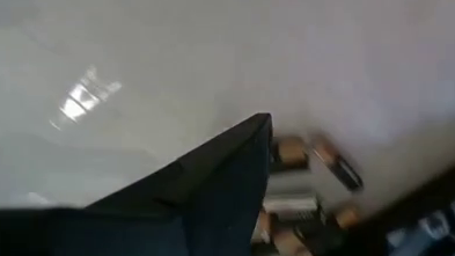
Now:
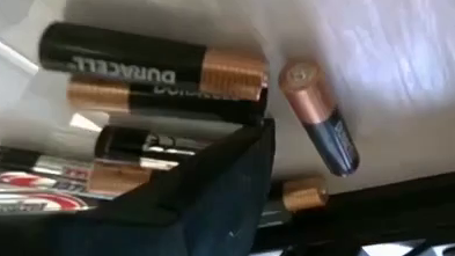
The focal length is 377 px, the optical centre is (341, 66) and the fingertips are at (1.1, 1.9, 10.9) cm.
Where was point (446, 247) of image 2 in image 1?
[428, 222]
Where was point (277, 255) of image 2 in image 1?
out of view
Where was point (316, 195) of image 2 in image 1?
[351, 212]
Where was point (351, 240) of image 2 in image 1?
[381, 239]
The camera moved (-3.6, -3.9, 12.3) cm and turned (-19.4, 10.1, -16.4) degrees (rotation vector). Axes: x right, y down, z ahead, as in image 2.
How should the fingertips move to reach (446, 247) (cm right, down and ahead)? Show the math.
Same point in image 1: (428, 222)
Lens distortion: small
With the camera's turn undone = (428, 222) rotated by (19.4, -10.1, 16.4) degrees = (331, 93)
Shift in y = 93 − 247 = -154 px
Pixels from centre = 93 − 66 = 27 px
Depth = (focal length × move down − pixels from centre × move ahead) / shift = (377 × (-3.9) − 27 × 12.3) / (-154) = (-1470.3 − 332.1) / (-154) = -1802.4 / (-154) = 11.7 cm
Right of the camera = (x − centre x) × depth / focal length = (446 − 341) × 11.7 / 377 = 3.3 cm
Down from the camera = (y − centre y) × depth / focal length = (247 − 66) × 11.7 / 377 = 5.6 cm
From the fingertips = (right, down, depth) − fingertips = (3.3, 5.6, 11.7) − (1.1, 1.9, 10.9) = (2.2, 3.7, 0.8) cm
Would the fingertips close on that exact spot? no
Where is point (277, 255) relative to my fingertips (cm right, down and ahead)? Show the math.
Same point in image 1: out of view, so can't triangulate
Depth by eye ≈ 13.3 cm
Right of the camera = (x − centre x) × depth / focal length = (277 − 341) × 13.3 / 377 = -2.3 cm
Down from the camera = (y − centre y) × depth / focal length = (255 − 66) × 13.3 / 377 = 6.7 cm
From the fingertips = (right, down, depth) − fingertips = (-2.3, 6.7, 13.3) − (1.1, 1.9, 10.9) = (-3.4, 4.8, 2.4) cm
Would the fingertips close on that exact spot? no
